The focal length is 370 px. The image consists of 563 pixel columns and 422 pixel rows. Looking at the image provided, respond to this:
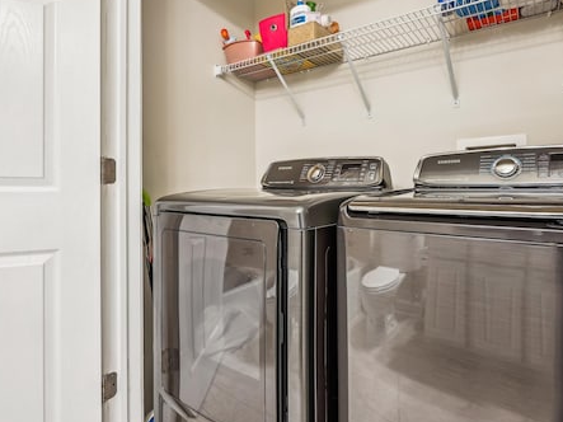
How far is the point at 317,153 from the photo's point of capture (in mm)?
1922

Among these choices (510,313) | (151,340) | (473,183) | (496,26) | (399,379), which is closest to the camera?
(510,313)

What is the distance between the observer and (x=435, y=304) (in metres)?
0.83

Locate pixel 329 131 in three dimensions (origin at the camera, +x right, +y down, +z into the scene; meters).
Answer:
(0.26, -0.42, 1.87)

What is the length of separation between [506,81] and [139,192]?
59.8 inches

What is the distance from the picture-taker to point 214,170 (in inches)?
79.0

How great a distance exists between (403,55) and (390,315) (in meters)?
1.22

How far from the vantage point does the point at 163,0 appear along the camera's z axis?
177 centimetres

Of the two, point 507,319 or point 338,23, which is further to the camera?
point 338,23

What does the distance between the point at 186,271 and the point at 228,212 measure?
306mm

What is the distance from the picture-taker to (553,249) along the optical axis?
26.6 inches

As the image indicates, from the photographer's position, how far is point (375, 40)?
159 cm

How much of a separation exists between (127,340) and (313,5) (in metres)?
1.66

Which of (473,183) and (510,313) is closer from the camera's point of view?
(510,313)

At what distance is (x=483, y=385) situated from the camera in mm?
769

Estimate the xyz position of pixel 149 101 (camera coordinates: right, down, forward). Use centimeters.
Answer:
(-60, -51, 174)

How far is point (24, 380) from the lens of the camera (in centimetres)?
136

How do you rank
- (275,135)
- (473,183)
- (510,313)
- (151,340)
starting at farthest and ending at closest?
(275,135) → (151,340) → (473,183) → (510,313)

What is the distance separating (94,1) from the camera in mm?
1388

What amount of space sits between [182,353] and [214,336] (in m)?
0.21

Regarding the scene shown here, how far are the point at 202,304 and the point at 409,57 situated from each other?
1.34 m

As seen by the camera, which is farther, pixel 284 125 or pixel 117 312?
pixel 284 125

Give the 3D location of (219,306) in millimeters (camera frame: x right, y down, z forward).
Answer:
(-196, 311, 1243)
